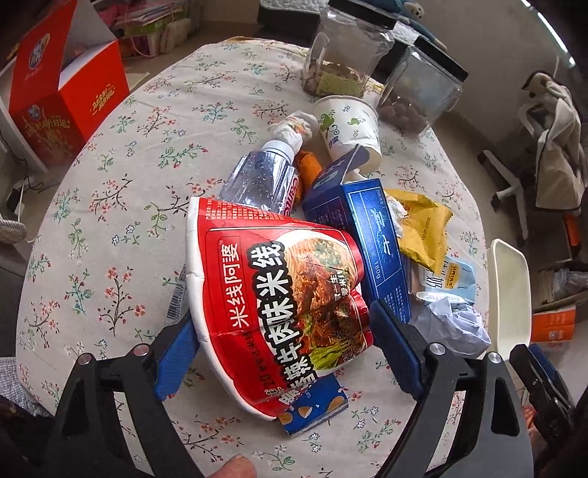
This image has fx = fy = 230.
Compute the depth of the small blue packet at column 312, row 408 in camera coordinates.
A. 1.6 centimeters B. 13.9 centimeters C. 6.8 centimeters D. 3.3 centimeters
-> B.
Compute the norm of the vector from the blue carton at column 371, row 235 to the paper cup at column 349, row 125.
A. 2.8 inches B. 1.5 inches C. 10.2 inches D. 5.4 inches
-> D.
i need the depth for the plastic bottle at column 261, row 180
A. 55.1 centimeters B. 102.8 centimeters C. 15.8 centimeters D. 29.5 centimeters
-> C.
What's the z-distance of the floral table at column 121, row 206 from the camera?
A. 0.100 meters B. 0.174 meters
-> B.
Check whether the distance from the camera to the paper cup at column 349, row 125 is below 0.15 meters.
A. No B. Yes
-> A.
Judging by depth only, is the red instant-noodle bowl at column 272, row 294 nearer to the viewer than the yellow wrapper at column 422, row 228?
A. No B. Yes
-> B.
